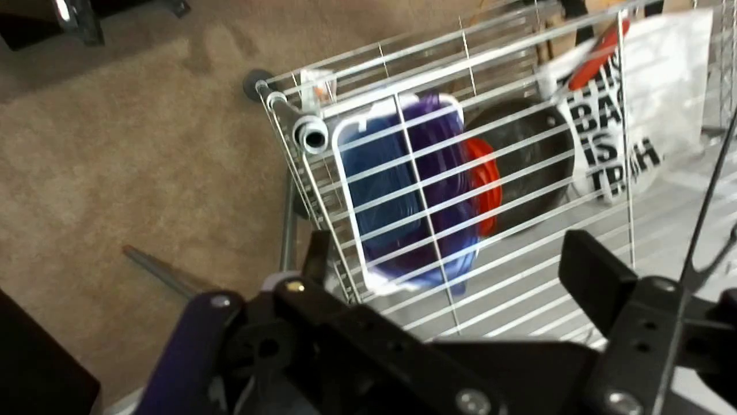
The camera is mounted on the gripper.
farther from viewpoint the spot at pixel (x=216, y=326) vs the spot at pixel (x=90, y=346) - the spot at pixel (x=90, y=346)
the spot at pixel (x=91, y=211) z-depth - 4 ft
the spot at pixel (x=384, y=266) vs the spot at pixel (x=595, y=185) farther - the spot at pixel (x=595, y=185)
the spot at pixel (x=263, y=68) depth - 4 ft
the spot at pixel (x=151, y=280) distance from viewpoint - 4 ft
